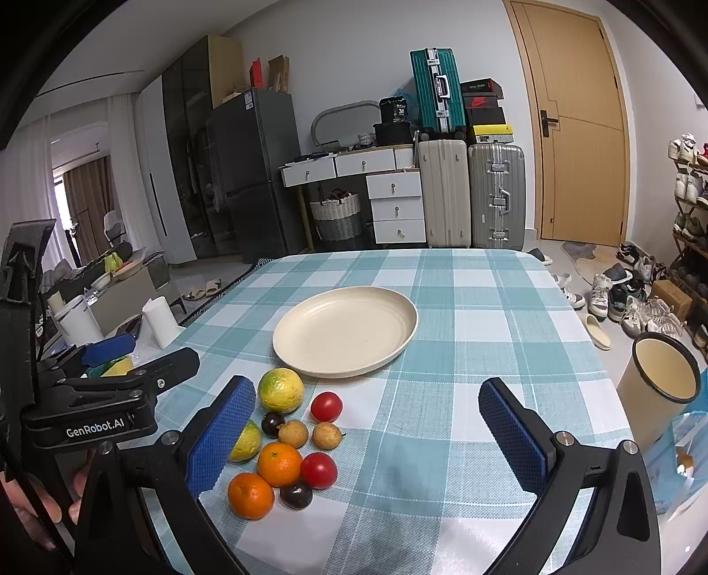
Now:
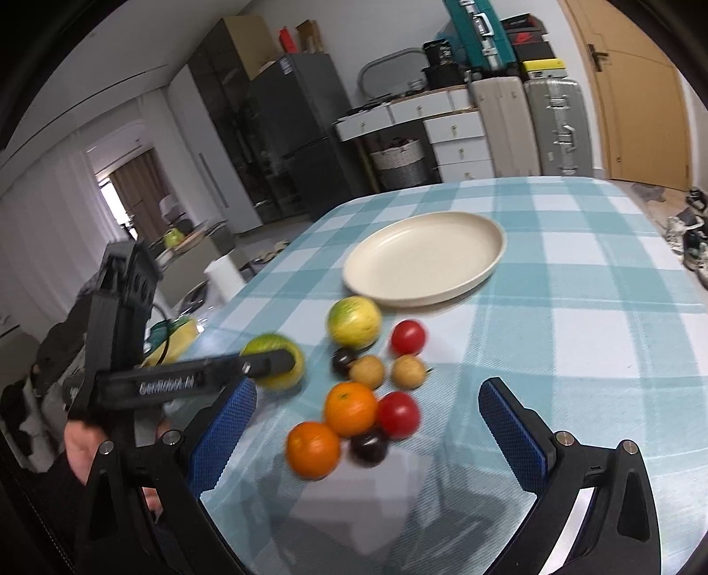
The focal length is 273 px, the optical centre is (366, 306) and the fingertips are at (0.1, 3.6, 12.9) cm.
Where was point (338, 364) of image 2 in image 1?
[268, 426]
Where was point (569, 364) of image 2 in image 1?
[464, 431]
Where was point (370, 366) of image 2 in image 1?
[296, 429]
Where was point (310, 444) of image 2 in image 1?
[249, 491]
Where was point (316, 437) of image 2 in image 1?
[253, 485]
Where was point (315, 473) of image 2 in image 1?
[254, 514]
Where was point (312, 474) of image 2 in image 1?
[251, 515]
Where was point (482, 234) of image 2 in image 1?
[398, 312]
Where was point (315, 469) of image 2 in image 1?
[254, 511]
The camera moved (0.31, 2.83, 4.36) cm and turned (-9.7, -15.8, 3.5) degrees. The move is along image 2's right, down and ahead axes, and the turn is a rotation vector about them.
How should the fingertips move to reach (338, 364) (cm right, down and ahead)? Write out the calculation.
Same point in image 1: (268, 426)
Lens distortion: too large to triangulate
Depth ≈ 21.7 cm
Right of the camera = (x - centre x) * depth / focal length = (338 - 366) * 21.7 / 273 = -2.2 cm
Down from the camera = (y - centre y) * depth / focal length = (364 - 306) * 21.7 / 273 = 4.6 cm
Offset = (right, down, depth) - fingertips = (-2.2, 4.6, 21.7) - (0.1, 3.6, 12.9) = (-2.3, 1.0, 8.8) cm
Between the fingers? no
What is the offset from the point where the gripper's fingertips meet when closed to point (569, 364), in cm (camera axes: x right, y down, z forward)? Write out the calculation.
Same point in image 1: (464, 431)
Lens distortion: too large to triangulate
Depth ≈ 15.4 cm
Right of the camera ≈ 14.7 cm
Down from the camera ≈ 4.2 cm
Offset = (right, down, depth) - fingertips = (14.7, 4.2, 15.4) - (0.1, 3.6, 12.9) = (14.6, 0.6, 2.5) cm
Between the fingers? no
